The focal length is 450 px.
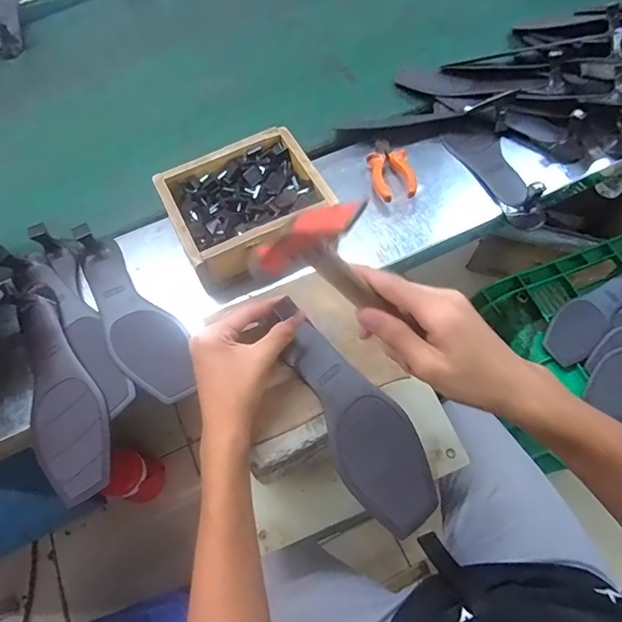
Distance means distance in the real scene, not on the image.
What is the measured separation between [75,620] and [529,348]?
45.29 inches

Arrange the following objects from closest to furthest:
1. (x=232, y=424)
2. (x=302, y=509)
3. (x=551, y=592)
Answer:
(x=232, y=424)
(x=551, y=592)
(x=302, y=509)

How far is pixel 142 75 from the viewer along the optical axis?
76.2cm

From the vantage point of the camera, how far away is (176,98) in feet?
2.399

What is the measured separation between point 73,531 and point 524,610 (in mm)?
1106

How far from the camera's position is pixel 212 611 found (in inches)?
12.94

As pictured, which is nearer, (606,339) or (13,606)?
(606,339)

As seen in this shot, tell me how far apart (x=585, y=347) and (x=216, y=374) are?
1.966ft

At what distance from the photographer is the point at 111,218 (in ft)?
2.021

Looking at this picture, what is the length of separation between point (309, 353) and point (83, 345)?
0.251 m

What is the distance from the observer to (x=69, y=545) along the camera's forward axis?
1.097 meters

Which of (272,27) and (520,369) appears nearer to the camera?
(520,369)

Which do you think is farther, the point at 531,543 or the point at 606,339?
the point at 606,339

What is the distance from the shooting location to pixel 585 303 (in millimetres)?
731

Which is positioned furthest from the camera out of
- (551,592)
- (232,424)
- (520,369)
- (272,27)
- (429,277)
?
(429,277)

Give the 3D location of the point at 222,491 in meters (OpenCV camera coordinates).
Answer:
(-0.072, 0.146, 0.360)

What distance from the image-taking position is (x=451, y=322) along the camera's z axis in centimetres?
30.8

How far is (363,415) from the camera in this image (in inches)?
16.90

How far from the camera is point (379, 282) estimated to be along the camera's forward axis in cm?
32.9

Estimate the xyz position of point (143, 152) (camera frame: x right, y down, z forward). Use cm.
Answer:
(-25.6, -24.1, 68.0)

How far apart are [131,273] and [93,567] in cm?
91.8

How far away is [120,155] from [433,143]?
459mm

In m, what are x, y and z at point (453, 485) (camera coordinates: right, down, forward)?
(0.199, 0.246, 0.632)
